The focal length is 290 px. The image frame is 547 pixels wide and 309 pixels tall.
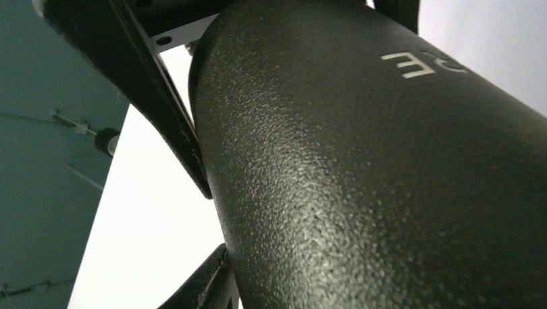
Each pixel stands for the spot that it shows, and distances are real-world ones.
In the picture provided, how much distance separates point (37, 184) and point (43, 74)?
959mm

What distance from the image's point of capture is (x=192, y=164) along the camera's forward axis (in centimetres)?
10.7

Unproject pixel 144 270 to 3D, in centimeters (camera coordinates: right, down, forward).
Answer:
(-28.9, 26.1, 65.7)

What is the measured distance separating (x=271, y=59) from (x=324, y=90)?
0.02 m

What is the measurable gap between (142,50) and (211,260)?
0.06 m

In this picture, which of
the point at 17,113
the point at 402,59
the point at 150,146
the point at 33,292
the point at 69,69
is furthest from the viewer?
the point at 33,292

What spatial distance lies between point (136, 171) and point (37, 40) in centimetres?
246.1

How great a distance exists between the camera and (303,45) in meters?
0.08

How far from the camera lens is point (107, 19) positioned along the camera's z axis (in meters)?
0.08

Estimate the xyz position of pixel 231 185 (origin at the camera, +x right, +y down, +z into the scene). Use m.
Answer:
(-0.010, 0.008, 0.073)

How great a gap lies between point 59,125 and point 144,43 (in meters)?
3.12

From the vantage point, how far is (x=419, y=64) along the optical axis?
66 millimetres

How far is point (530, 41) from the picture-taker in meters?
0.37

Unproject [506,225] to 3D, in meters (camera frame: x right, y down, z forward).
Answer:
(0.035, 0.011, 0.043)

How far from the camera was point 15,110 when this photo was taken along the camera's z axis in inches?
92.77

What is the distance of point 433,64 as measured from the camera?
6.6cm

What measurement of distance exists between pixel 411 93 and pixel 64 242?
3558 millimetres

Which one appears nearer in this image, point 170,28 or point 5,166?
point 170,28

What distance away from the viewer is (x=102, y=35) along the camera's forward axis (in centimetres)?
8.1

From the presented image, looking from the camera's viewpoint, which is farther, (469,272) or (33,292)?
(33,292)

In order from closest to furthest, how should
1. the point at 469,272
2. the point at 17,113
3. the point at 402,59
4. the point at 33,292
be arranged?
the point at 469,272 → the point at 402,59 → the point at 17,113 → the point at 33,292

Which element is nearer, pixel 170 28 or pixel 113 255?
pixel 170 28

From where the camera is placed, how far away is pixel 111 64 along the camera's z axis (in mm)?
84
